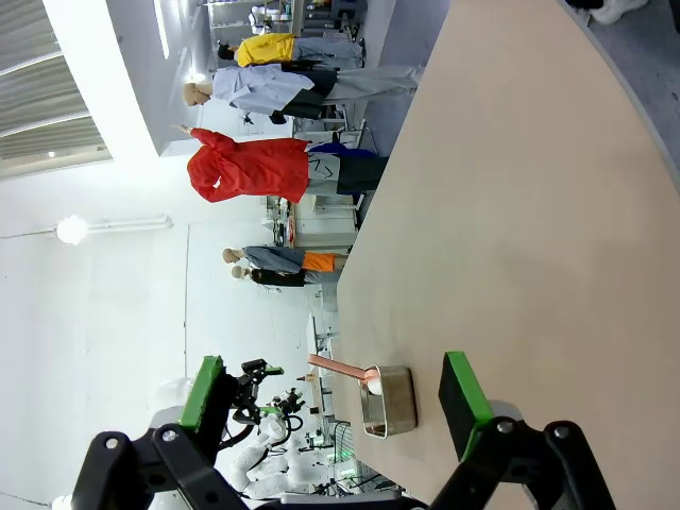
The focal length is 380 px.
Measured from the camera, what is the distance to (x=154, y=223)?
211.91 inches

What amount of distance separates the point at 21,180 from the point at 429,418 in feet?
21.687

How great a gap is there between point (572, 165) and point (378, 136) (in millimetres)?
3333

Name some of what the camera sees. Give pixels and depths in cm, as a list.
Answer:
- pan (389, 401): 57.6 cm
- table (510, 211): 33.4 cm

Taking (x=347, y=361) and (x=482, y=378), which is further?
(x=347, y=361)

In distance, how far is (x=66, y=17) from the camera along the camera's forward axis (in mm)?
2223

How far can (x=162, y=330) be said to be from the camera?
17.061 ft

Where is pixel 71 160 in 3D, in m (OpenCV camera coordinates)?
(-4.017, -1.506, 4.619)

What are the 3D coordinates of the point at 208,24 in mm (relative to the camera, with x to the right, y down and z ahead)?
(-2331, -4171, 5611)

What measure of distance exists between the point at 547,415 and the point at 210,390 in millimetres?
284

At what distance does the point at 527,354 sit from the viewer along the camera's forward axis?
31.2 cm

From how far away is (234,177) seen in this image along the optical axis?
7.980 ft

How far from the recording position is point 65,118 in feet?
13.757

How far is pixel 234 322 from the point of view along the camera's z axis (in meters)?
5.470

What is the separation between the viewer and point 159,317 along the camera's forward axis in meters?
5.245

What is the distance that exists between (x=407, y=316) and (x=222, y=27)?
680.1 centimetres

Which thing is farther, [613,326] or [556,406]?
[556,406]

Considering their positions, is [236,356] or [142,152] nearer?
[142,152]
